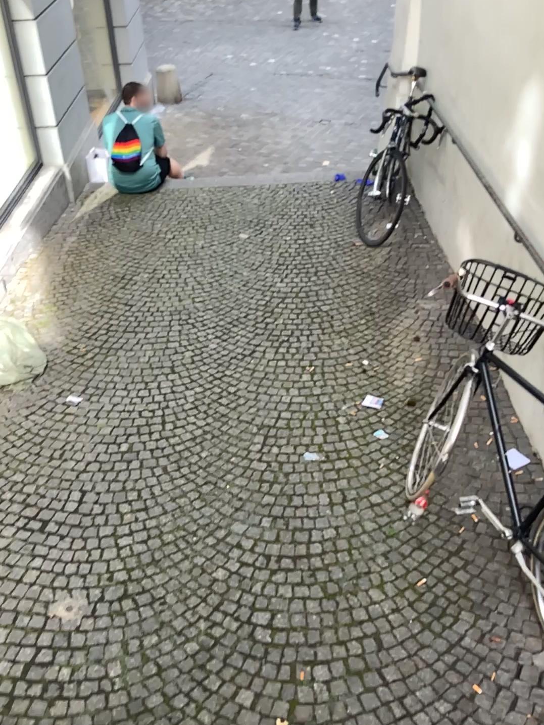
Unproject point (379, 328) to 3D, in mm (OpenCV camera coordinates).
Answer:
(634, -199, 4780)

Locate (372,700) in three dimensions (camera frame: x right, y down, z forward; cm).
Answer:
(33, 111, 264)

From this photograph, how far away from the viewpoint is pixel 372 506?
3.46 meters

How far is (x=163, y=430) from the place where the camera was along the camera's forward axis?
3983mm

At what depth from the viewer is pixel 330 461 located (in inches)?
147

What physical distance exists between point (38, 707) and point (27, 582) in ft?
1.92

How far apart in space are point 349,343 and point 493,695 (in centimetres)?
236

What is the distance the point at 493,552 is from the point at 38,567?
1.81 m

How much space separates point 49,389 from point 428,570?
225 centimetres

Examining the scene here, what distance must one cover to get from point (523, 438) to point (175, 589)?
1.67m

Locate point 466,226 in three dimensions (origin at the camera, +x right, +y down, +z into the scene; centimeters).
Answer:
(111, -77, 464)

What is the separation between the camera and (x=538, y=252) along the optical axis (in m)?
3.61

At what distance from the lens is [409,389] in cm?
422

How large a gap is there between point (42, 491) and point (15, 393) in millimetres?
852

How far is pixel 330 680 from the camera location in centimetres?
272

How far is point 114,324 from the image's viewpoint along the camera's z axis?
192 inches

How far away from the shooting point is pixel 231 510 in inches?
137

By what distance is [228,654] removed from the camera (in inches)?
111
